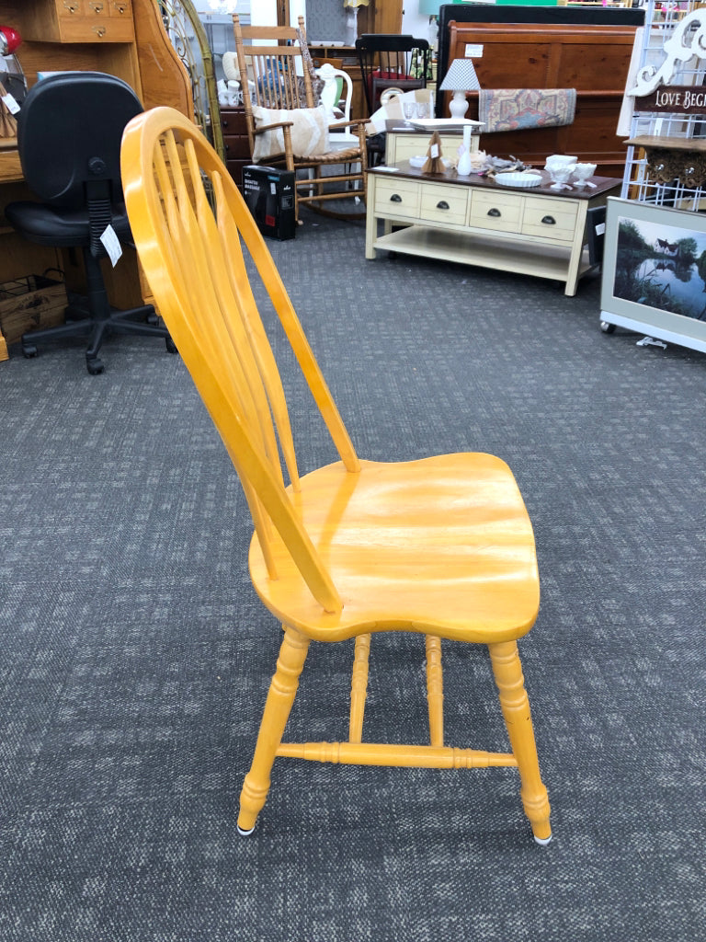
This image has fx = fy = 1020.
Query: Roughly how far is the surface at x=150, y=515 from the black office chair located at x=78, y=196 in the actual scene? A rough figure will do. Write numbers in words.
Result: four feet
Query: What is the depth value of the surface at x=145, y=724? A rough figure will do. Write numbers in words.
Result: eight feet
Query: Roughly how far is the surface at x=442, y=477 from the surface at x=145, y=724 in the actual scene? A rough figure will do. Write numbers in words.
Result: three feet
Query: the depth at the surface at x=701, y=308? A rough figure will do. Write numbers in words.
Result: thirteen feet
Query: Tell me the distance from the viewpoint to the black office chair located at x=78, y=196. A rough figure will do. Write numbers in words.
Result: twelve feet
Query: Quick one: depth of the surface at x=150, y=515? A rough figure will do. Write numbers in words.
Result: ten feet
